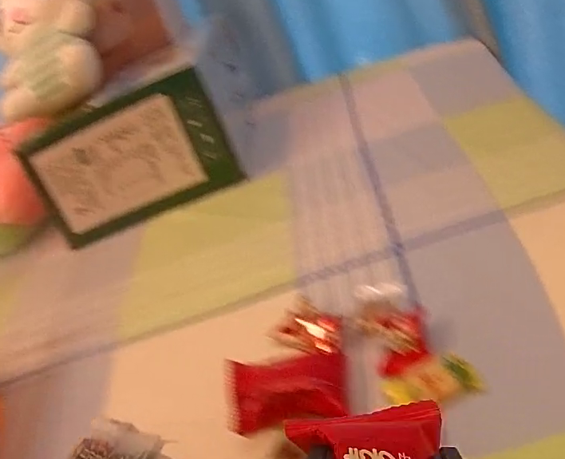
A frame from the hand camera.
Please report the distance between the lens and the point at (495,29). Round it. 67 centimetres.
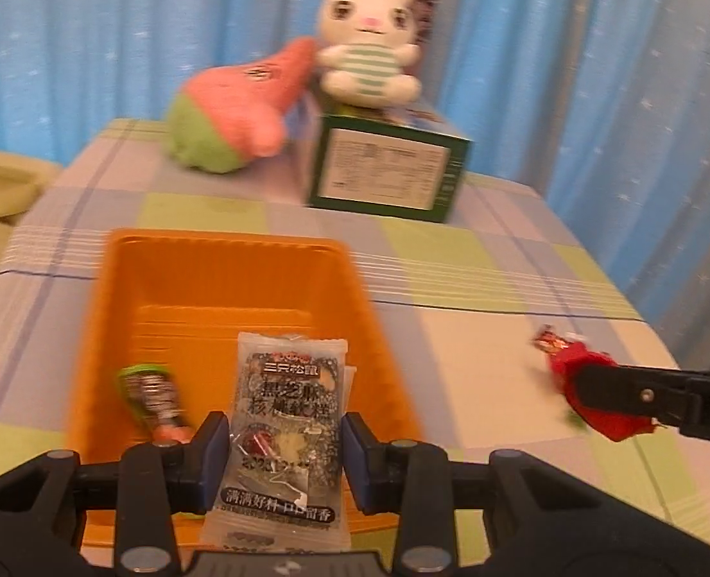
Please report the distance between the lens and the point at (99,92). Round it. 91 centimetres.
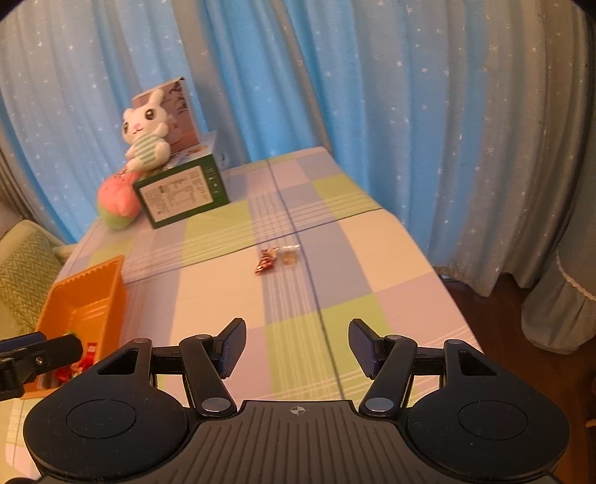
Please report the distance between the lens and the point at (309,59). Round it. 63 centimetres.
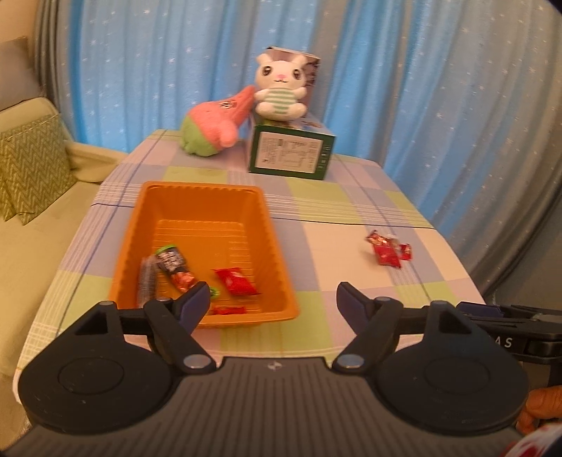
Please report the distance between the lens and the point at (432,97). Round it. 78 centimetres.
